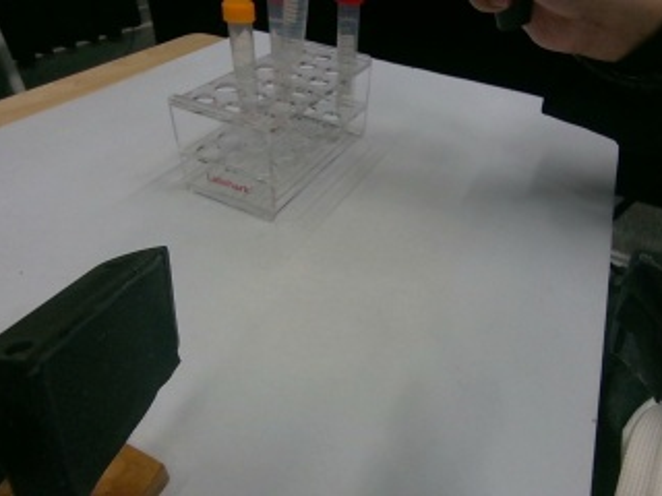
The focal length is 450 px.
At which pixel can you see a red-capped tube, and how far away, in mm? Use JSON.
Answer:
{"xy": [350, 42], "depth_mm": 355}

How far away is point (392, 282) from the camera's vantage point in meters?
0.281

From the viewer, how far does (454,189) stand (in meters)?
0.364

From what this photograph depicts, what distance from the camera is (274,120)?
11.37 inches

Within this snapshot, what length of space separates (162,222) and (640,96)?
32.9cm

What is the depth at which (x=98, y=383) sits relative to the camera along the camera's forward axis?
0.066m

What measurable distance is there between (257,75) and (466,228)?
0.194m

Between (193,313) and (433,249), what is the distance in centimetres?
16.1

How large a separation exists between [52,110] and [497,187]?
0.413m

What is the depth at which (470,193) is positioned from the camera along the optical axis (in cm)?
36.0

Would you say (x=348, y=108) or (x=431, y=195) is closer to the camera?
(x=431, y=195)

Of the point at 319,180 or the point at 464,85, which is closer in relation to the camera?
the point at 319,180

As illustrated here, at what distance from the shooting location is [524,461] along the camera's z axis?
19.8 cm

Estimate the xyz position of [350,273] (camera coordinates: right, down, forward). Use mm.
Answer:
(13, 16, 285)

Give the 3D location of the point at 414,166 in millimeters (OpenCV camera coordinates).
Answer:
(73, -71, 387)

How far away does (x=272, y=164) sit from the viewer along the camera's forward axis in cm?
28.6

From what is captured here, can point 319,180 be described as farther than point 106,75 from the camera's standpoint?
No

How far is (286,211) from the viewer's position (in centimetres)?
33.1
